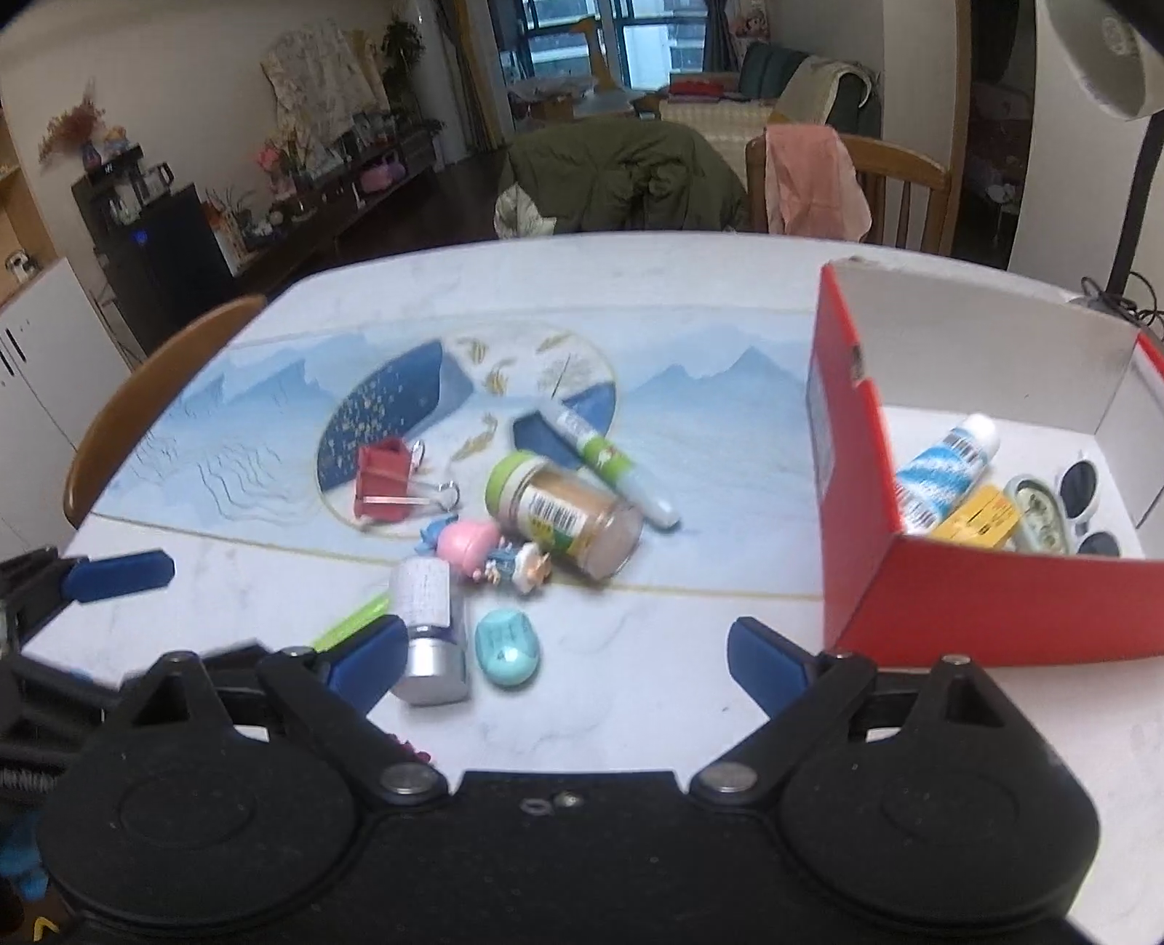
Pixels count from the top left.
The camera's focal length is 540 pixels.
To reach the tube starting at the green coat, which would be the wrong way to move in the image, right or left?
Left.
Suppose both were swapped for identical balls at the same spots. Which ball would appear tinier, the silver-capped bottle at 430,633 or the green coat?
The green coat.
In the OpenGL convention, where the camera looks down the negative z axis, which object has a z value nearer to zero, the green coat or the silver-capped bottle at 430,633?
The silver-capped bottle.
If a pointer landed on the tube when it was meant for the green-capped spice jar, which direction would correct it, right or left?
Left.
